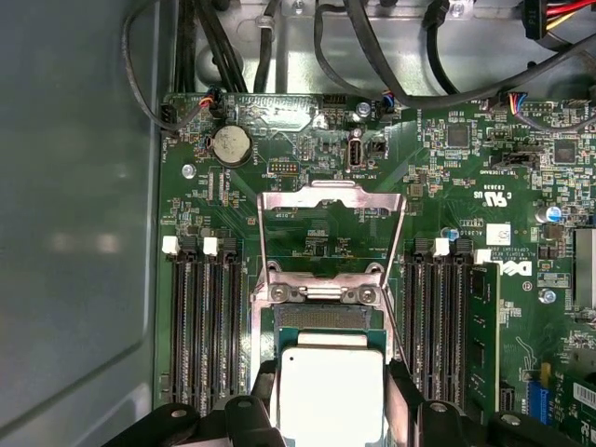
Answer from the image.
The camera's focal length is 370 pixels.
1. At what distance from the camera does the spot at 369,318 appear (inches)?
6.2 in
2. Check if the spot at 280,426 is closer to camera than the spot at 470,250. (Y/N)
Y
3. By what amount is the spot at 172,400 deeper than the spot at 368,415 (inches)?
1.9 in
